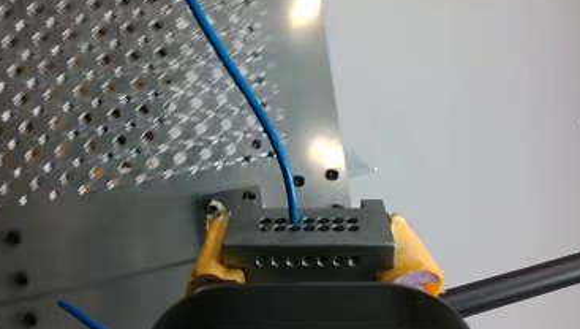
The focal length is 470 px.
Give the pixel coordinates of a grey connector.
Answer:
(308, 239)

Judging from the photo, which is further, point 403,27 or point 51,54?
point 403,27

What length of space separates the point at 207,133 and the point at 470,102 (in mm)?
893

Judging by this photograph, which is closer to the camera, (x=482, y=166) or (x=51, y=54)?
(x=51, y=54)

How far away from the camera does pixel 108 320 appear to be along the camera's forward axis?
0.361 m

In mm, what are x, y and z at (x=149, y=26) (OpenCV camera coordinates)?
(-105, -104, 362)

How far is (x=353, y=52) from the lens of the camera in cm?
104.4

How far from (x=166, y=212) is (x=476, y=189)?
92.7cm

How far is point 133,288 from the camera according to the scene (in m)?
0.364

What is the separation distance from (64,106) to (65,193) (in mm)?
63

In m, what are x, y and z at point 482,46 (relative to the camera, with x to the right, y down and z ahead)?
(0.453, -0.277, 1.114)

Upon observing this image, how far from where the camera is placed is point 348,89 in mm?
1045

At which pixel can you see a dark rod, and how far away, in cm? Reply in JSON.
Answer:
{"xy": [550, 276], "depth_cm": 47.7}

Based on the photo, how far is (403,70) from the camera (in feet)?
3.519

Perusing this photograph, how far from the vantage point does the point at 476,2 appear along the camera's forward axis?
1106mm

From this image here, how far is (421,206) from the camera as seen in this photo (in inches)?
43.02

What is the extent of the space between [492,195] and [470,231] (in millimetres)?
103

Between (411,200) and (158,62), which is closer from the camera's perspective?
(158,62)

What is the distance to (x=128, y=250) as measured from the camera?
363 millimetres
